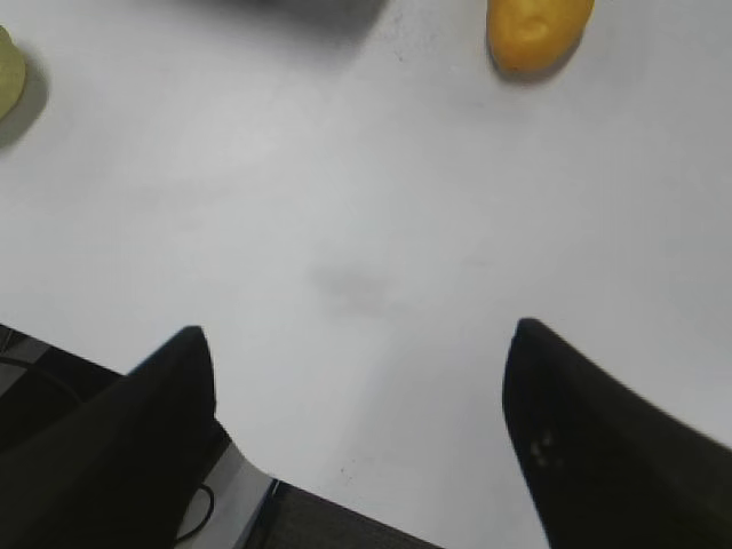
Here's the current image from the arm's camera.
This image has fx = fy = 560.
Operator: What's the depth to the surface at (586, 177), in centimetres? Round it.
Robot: 37 centimetres
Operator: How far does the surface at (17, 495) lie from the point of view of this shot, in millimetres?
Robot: 65 millimetres
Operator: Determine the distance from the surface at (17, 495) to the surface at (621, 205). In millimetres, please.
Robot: 374 millimetres
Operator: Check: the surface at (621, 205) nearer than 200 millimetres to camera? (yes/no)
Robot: no
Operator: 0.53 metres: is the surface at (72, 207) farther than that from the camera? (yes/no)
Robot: no
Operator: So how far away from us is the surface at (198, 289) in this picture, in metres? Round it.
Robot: 0.37 metres
